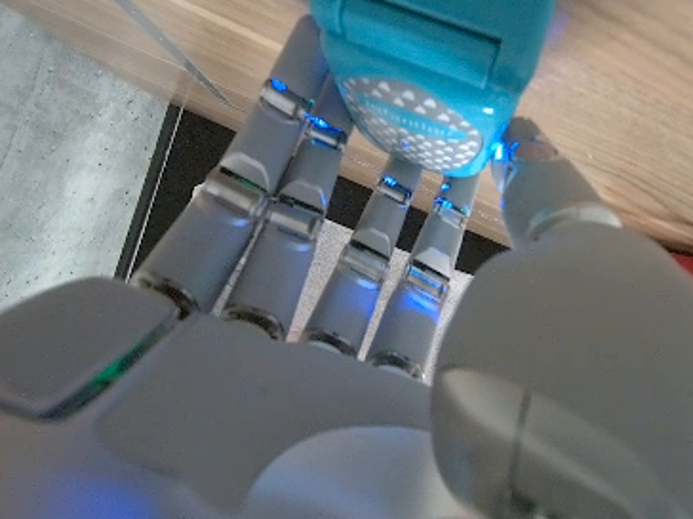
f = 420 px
distance camera to the spot at [54, 170] - 64.2 cm
range to the spot at [149, 31] - 31.1 cm
the spot at [638, 124] camera depth - 13.4 cm
larger camera distance the spot at [118, 154] or the spot at [79, 139] - The spot at [118, 154]
distance from camera to the spot at [617, 82] - 11.6 cm
distance camera to the spot at [174, 198] - 74.6 cm
distance between the spot at [638, 124] and the spot at [54, 170] - 72.0 cm
the spot at [79, 139] to the spot at [118, 154] dist - 11.9 cm
